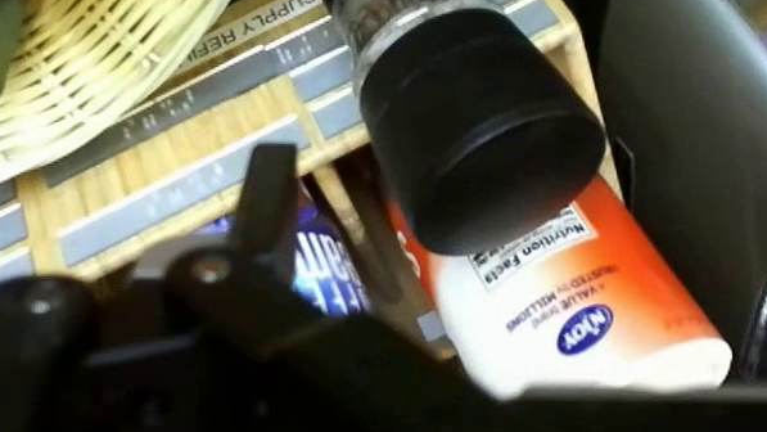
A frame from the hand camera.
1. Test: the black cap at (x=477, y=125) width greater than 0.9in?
Yes.
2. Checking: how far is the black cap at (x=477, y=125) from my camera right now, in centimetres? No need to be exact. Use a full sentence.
From the lens, the black cap at (x=477, y=125) is about 24cm away.
